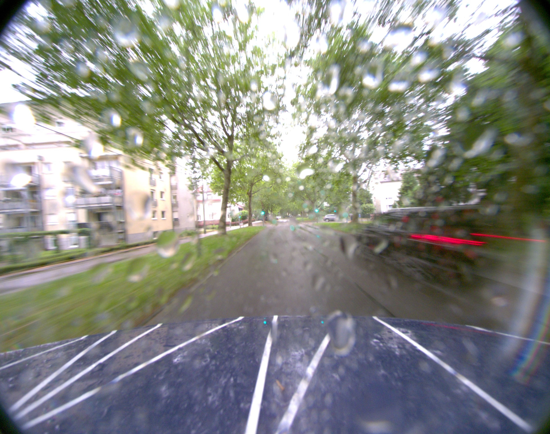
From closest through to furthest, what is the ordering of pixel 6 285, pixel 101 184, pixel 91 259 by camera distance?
pixel 6 285, pixel 91 259, pixel 101 184

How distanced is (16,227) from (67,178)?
314 inches

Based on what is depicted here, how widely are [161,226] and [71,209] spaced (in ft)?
28.6

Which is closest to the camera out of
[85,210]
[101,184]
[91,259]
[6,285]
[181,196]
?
[6,285]

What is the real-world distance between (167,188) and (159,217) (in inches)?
188

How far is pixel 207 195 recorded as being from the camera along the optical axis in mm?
54924

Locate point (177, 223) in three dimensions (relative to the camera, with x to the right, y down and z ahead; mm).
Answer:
(-14940, 595, 29156)

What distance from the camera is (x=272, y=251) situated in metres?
9.44

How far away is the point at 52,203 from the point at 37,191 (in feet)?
18.1

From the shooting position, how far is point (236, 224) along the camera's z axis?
171 feet

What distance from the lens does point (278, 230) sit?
2326cm

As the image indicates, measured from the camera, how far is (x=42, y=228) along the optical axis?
20.4 metres

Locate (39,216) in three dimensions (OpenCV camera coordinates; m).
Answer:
(-25.73, -0.31, 21.06)

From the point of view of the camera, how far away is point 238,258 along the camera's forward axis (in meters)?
8.09

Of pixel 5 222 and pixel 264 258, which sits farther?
pixel 5 222

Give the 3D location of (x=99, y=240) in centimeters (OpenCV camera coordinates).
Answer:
(-1906, 235, 2090)

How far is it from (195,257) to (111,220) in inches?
769

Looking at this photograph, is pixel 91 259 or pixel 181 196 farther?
pixel 181 196

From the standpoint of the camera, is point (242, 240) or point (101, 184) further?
point (101, 184)

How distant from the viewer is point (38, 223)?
23.0m

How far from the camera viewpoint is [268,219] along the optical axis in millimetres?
65907

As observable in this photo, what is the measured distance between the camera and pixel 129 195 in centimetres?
2093

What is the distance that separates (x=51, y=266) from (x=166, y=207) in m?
19.5
